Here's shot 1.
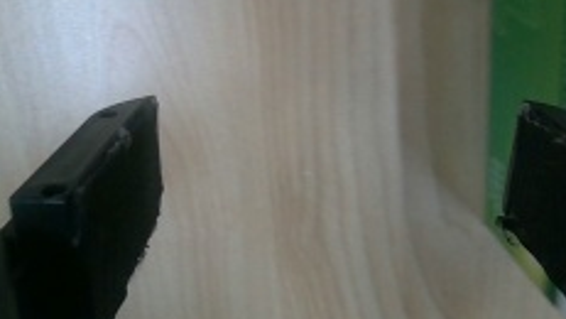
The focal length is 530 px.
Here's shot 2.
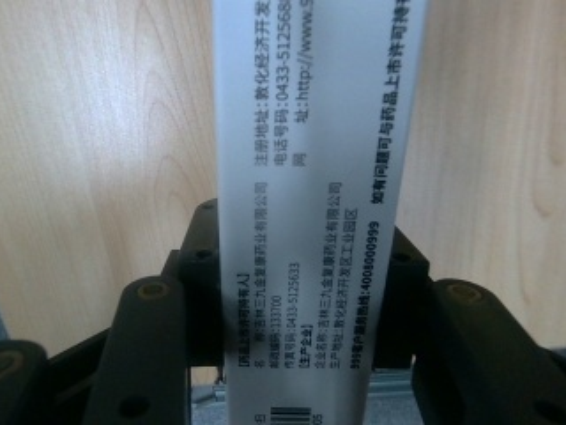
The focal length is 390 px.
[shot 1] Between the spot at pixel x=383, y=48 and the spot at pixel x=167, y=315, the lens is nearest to the spot at pixel x=383, y=48.
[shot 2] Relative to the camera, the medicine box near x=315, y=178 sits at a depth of 65 mm.
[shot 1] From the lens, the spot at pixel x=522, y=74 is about 181 mm away.
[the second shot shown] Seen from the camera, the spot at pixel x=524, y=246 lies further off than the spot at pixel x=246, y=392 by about 179 mm.
